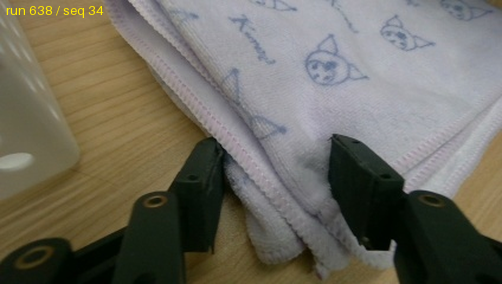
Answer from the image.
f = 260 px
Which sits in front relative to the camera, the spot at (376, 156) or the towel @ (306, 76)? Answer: The spot at (376, 156).
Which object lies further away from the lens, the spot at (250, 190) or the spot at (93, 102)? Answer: The spot at (93, 102).
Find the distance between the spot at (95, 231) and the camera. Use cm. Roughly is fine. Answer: 9 cm.
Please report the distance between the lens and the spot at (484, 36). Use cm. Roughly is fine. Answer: 15 cm.
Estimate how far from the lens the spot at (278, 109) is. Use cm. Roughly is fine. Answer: 9 cm.
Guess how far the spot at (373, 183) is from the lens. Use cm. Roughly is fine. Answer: 7 cm.
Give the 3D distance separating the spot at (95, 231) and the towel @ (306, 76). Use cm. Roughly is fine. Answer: 10 cm.
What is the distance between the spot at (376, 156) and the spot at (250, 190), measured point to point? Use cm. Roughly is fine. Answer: 4 cm.
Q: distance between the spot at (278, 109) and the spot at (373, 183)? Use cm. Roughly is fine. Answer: 4 cm.
